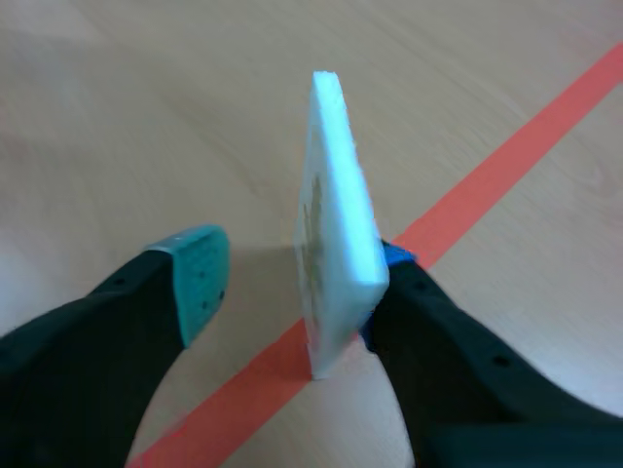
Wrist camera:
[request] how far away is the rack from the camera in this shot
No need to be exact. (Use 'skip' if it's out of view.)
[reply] skip
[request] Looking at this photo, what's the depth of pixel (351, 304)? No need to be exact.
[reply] 6 centimetres.
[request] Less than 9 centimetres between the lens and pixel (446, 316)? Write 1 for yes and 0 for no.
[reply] 1
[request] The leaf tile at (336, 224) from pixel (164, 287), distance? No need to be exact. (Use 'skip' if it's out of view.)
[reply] 4 centimetres.
